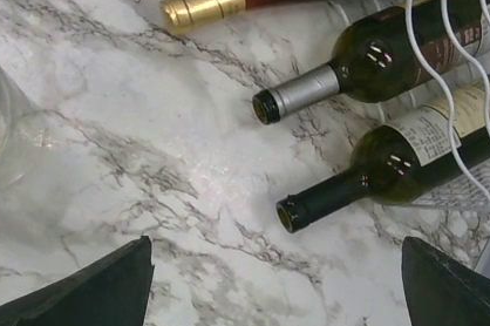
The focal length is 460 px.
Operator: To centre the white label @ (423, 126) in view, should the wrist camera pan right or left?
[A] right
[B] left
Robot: A
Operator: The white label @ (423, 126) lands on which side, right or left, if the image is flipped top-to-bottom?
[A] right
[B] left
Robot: A
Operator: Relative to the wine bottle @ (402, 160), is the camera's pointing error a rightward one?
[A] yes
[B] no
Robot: B
